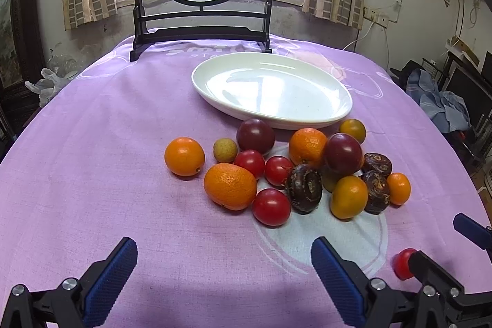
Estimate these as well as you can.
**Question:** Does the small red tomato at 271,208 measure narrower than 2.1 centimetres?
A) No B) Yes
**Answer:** A) No

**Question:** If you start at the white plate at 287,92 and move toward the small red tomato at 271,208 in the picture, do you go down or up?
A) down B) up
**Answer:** A) down

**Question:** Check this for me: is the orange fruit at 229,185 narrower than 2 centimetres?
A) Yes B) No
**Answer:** B) No

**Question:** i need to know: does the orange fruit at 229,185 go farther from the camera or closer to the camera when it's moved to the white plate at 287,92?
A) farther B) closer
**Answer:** A) farther

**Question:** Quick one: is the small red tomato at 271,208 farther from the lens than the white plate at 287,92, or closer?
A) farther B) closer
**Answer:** B) closer

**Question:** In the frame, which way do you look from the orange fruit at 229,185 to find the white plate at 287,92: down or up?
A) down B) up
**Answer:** B) up

